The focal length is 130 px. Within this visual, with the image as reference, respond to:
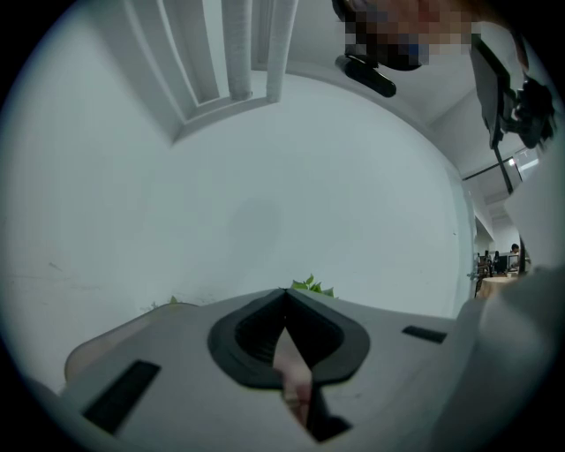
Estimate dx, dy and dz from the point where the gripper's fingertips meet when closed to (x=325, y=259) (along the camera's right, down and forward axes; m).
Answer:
(0.168, 0.086, 0.426)

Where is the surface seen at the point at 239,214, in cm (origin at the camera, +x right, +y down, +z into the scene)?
(-17.3, -4.8, 51.4)

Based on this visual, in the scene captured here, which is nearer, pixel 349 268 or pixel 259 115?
pixel 349 268

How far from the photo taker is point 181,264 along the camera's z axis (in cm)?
44.9

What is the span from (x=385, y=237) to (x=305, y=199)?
18.74 inches

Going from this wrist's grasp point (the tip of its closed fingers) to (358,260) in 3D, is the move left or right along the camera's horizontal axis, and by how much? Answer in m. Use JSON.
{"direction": "right", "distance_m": 0.341}

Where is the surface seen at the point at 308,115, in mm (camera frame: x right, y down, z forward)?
(151, -663, 653)

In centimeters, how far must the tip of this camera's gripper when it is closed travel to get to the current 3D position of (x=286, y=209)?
45.0

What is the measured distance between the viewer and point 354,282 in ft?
1.768

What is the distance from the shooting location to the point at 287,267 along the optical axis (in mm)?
509

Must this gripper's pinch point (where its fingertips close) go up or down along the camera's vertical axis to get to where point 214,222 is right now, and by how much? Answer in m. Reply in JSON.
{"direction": "up", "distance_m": 0.069}

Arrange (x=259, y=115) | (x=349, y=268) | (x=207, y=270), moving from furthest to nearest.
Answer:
1. (x=259, y=115)
2. (x=349, y=268)
3. (x=207, y=270)

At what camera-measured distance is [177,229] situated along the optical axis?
466 mm

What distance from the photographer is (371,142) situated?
695 mm

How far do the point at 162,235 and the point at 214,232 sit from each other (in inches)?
9.66

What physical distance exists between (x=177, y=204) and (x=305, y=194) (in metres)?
0.559

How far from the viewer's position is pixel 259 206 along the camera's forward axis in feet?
1.738

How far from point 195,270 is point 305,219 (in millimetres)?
493

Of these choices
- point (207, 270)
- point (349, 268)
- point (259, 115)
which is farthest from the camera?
point (259, 115)

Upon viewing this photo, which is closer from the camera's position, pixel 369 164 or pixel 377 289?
pixel 377 289

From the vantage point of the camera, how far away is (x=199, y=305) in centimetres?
43.5

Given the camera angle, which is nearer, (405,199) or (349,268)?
(349,268)

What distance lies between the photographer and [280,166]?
571 millimetres

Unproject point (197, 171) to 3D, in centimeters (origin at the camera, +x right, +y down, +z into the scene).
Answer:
(-38.6, -24.4, 51.4)

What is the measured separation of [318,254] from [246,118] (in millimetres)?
781

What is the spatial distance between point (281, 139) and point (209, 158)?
0.357 metres

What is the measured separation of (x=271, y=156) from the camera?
1.879 feet
